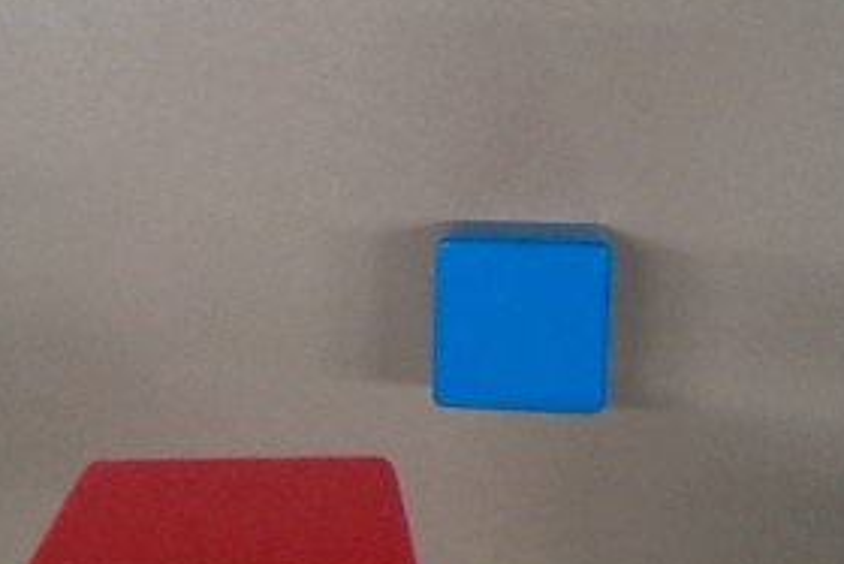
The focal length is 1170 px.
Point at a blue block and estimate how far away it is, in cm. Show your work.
Position in the image: (522, 291)
Endpoints: (437, 315), (608, 320)
Size in pixels = √((608 − 437)² + (320 − 315)²) = 171 px
True size ≈ 4.8 cm
Depth = focal length × true size ÷ size in pixels = 1170 × 4.8 ÷ 171 = 32.8 cm
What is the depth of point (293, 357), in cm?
39.7
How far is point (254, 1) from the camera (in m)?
0.38
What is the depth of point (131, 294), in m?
0.41
